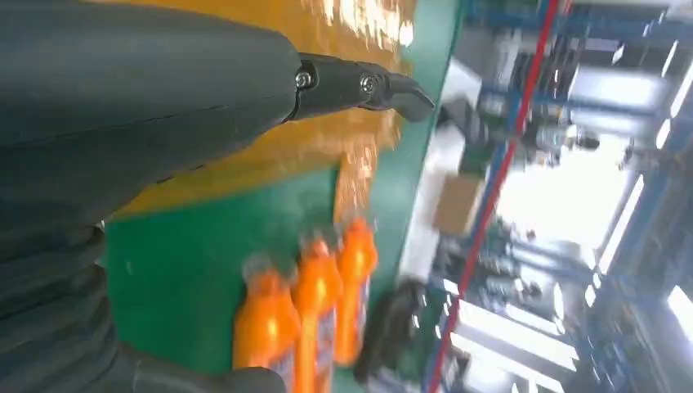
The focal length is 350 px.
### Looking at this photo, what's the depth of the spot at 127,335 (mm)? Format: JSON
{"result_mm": 288}

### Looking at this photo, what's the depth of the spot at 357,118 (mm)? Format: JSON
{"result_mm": 499}

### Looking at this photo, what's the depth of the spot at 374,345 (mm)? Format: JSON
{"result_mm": 874}

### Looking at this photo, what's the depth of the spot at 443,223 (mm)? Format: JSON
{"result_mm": 1180}

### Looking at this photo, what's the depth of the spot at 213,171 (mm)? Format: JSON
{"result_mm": 317}

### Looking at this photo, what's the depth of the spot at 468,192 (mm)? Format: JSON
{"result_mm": 1165}

